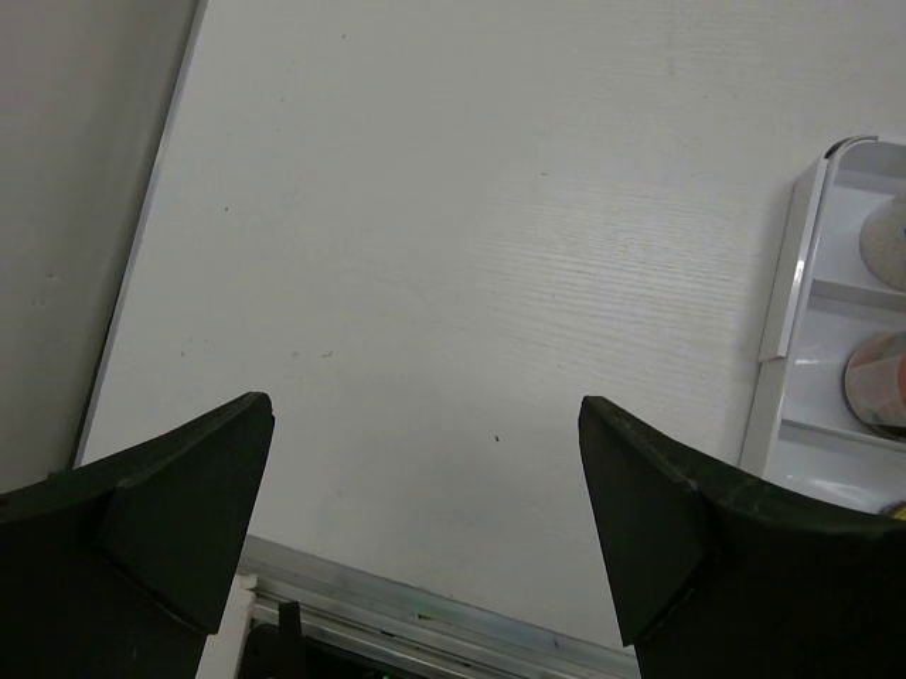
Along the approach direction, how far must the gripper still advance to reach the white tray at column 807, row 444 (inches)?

3.2

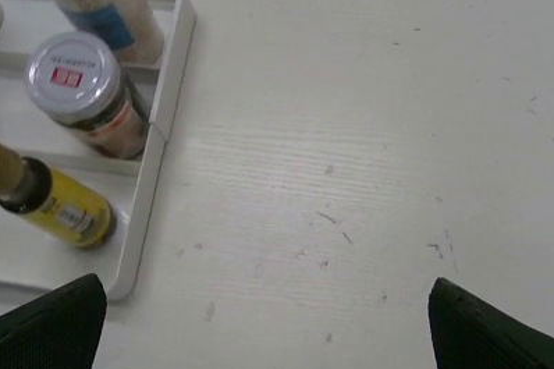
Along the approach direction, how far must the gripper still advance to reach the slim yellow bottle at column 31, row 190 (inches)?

5.5

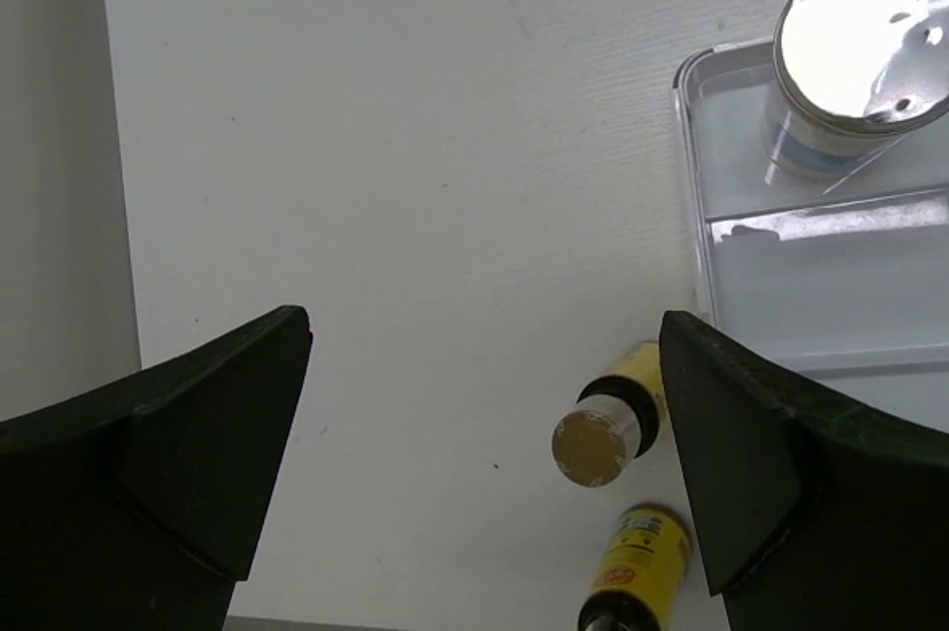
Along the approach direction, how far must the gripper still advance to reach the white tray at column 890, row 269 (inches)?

4.5

